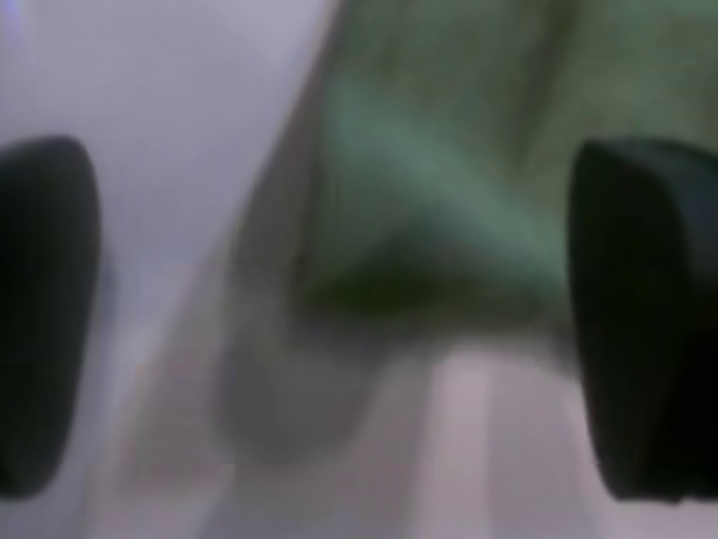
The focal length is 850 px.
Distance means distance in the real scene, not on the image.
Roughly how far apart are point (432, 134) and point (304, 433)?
0.057 metres

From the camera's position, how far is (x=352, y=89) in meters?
0.152

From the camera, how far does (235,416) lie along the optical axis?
0.460 ft

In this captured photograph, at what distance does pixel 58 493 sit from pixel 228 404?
2.9 centimetres

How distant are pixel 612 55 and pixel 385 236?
0.197 ft

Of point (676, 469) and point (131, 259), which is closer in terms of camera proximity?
point (676, 469)

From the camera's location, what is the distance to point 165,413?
138mm

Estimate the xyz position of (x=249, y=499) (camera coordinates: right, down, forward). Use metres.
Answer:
(-0.018, 0.037, 0.139)

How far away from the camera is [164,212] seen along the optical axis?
143mm

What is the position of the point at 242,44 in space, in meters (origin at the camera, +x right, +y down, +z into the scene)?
(-0.021, -0.040, 0.150)

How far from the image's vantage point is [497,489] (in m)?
0.147

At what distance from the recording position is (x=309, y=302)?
0.145 metres

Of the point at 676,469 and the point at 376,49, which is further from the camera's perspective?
the point at 376,49

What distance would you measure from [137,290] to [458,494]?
64 mm

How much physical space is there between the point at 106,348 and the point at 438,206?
61mm

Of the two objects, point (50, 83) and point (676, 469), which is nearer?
point (676, 469)

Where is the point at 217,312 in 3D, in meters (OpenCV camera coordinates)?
(-0.024, 0.007, 0.142)

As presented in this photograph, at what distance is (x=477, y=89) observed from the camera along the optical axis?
0.514ft

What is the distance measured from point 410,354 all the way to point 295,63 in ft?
0.183

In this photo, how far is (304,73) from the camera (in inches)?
5.96

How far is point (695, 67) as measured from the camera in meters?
0.168
